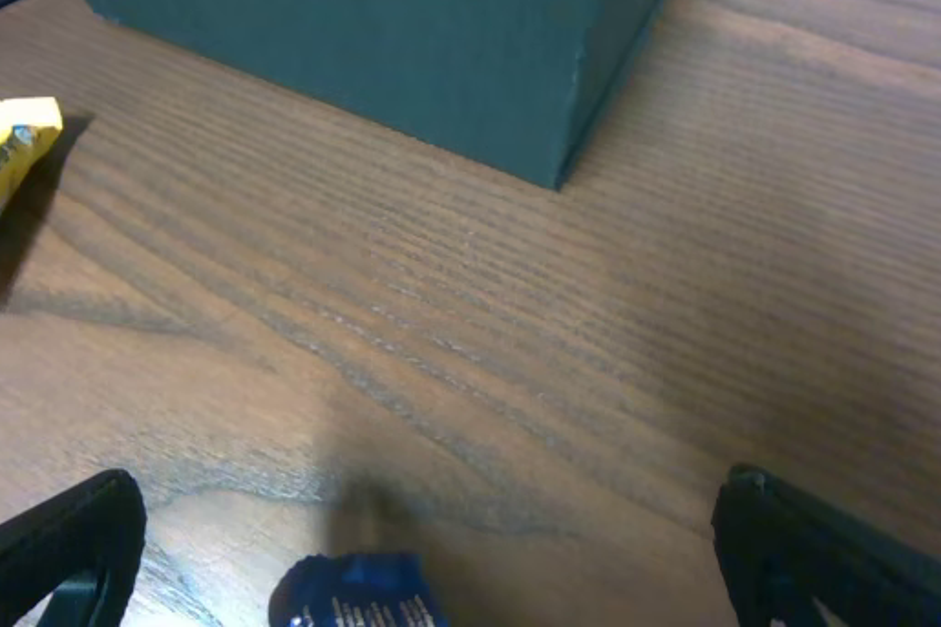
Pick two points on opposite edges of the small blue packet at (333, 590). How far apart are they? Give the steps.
Physical size: about 3.1 cm
Opposite edges: (276, 590), (428, 590)
Size in the image = 428 - 276 = 152 px
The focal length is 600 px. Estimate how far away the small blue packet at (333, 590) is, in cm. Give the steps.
Depth = focal length * physical size / size in the image = 600 * 3.1 / 152 = 12.2 cm
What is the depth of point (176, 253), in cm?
18.4
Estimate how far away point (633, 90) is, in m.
0.204
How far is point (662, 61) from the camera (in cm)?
21.0
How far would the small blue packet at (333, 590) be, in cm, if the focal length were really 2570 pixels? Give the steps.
Depth = focal length * physical size / size in the image = 2570 * 3.1 / 152 = 52.4 cm
